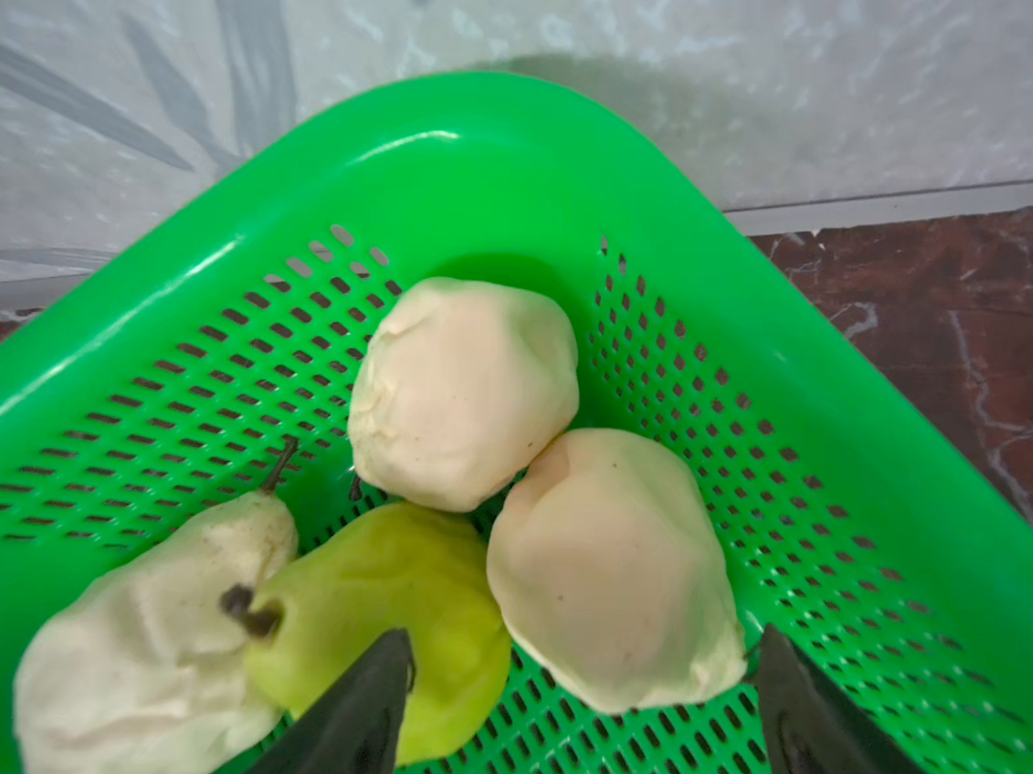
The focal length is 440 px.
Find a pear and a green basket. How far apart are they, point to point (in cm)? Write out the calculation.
Pear: pixel (139, 705), depth: about 11.9 cm
Green basket: pixel (130, 409), depth: about 12.5 cm
Offset across the image: about 7.5 cm
Depth offset = 12.5 - 11.9 = 0.6 cm
Straight-line distance = sqrt(offset across the image^2 + depth offset^2) = sqrt(7.5^2 + 0.6^2) = 7.5 cm
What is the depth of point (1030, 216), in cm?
18.6
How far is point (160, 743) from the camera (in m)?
0.12
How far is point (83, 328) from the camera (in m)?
0.11
